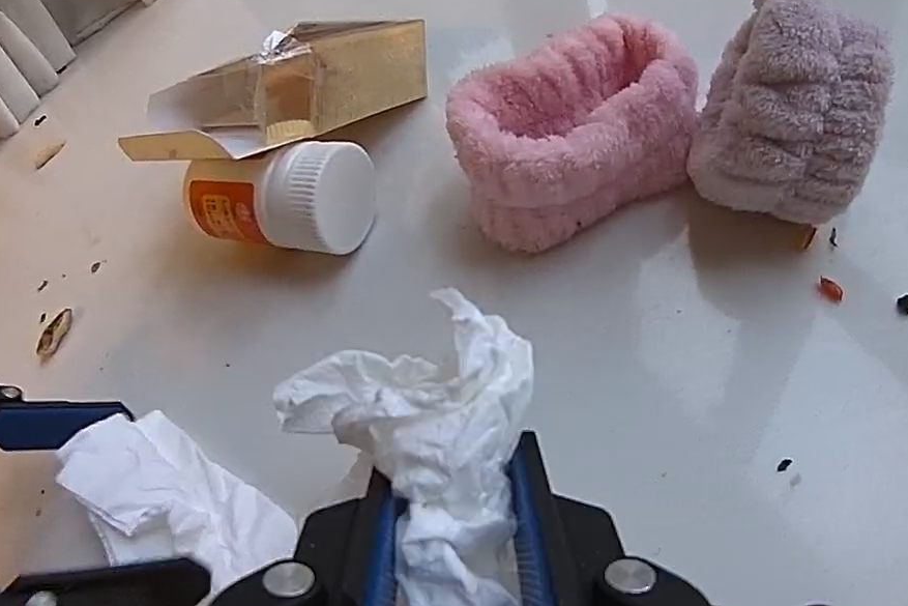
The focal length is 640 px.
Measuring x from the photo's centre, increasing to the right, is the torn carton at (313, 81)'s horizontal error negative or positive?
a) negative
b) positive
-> a) negative
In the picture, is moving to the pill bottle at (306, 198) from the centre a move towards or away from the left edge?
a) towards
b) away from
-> a) towards
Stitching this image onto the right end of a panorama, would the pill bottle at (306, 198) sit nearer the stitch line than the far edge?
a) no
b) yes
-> b) yes
